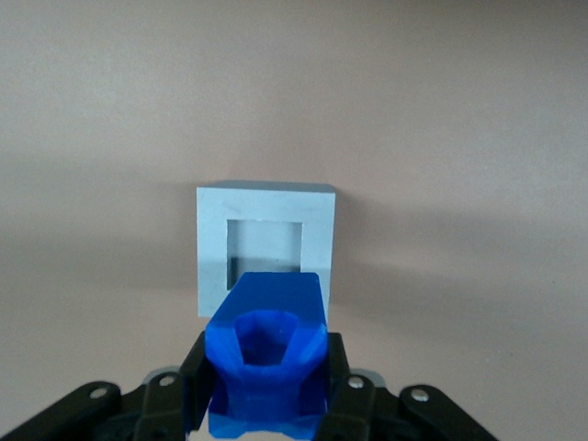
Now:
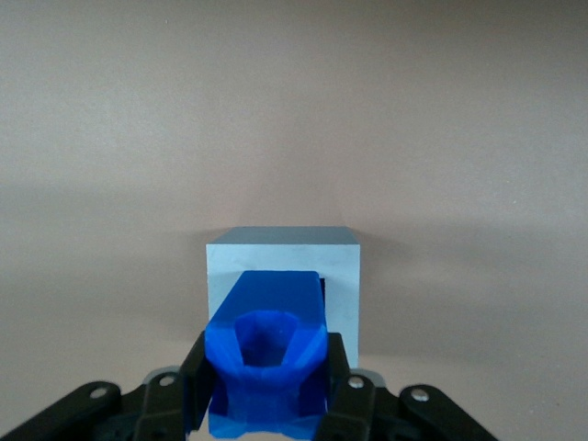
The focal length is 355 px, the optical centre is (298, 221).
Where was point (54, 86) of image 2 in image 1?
[56, 36]
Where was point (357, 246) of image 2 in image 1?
[333, 195]
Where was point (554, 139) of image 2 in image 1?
[527, 110]
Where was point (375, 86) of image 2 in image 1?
[362, 52]
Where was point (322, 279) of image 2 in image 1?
[301, 223]
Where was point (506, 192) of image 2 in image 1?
[479, 159]
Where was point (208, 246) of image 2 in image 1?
[198, 189]
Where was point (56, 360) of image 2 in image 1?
[57, 297]
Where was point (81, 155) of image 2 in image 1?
[82, 105]
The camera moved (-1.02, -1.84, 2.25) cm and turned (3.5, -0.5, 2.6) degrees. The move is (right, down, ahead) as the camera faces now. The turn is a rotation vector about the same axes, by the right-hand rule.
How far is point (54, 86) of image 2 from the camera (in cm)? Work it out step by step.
Match in image 1: (56, 36)
Lens distortion: small
With the camera's turn undone = (56, 36) rotated by (-3.5, 0.5, -2.6) degrees = (60, 74)
Shift in y = 74 - 86 = -12 px
Pixels from centre = 74 - 221 = -147 px
Depth = (focal length * move down - pixels from centre * move ahead) / shift = (355 * (-1.84) - (-147) * 2.25) / (-12) = (-653.2 - (-330.75)) / (-12) = -322.45 / (-12) = 26.9 cm
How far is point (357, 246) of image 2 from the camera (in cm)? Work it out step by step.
Match in image 1: (333, 195)
Lens distortion: small
With the camera's turn undone = (333, 195) rotated by (-3.5, 0.5, -2.6) degrees = (335, 215)
Shift in y = 215 - 246 = -31 px
Pixels from centre = 215 - 221 = -6 px
Depth = (focal length * move down - pixels from centre * move ahead) / shift = (355 * (-1.84) - (-6) * 2.25) / (-31) = (-653.2 - (-13.5)) / (-31) = -639.7 / (-31) = 20.6 cm
